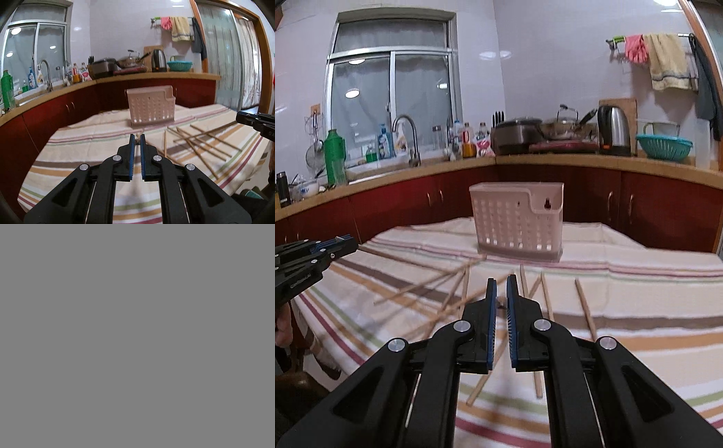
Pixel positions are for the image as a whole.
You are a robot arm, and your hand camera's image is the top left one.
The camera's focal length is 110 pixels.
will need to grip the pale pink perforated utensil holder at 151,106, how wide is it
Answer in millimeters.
Probably around 178 millimeters.
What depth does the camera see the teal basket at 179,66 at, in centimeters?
It's roughly 93.5 centimeters from the lens.
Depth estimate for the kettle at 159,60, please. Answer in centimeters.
I'd estimate 85.8 centimeters.
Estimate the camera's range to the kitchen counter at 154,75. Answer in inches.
It's about 30.5 inches away.
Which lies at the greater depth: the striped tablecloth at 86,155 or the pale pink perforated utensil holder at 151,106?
It would be the pale pink perforated utensil holder.
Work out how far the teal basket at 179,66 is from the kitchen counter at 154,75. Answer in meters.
Straight line: 0.374 meters.
